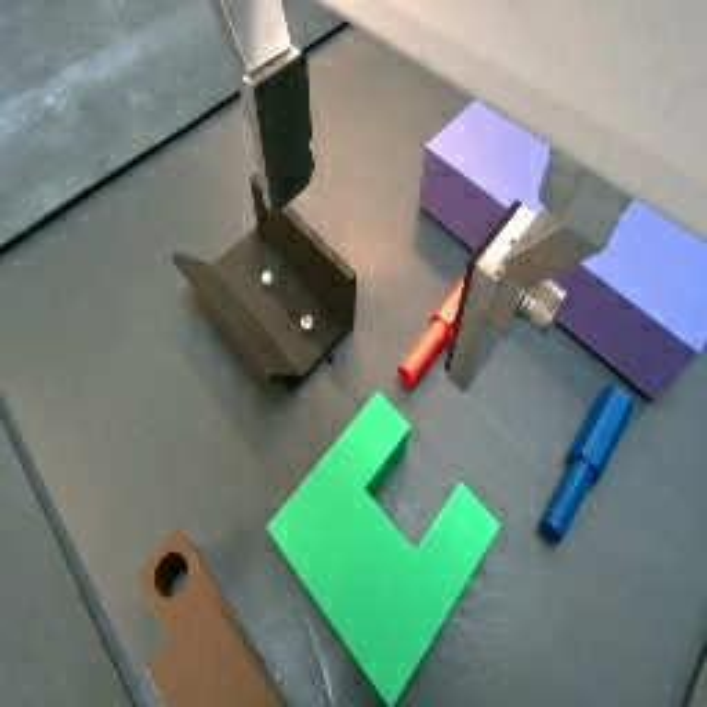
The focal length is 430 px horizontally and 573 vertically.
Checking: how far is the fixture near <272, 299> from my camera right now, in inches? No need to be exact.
The depth is 14 in.
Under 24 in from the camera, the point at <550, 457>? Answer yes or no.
Yes
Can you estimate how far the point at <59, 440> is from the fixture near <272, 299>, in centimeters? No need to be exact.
Around 17 cm.
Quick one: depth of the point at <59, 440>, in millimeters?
Its depth is about 311 mm.
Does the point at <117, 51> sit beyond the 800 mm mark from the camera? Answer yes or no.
No
